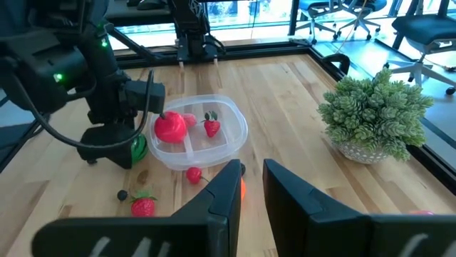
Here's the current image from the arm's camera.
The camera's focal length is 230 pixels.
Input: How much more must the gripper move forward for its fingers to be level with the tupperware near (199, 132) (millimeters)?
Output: approximately 337 mm
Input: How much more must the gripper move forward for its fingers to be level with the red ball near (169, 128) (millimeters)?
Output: approximately 290 mm
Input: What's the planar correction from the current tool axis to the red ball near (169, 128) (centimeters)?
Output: 12.2 cm left; 8.8 cm down
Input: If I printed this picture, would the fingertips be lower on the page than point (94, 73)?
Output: yes
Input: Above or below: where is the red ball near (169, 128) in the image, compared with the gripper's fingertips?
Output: above
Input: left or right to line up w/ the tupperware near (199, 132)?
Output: left
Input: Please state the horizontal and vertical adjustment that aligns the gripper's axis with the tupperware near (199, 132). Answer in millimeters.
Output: 76 mm left; 115 mm down
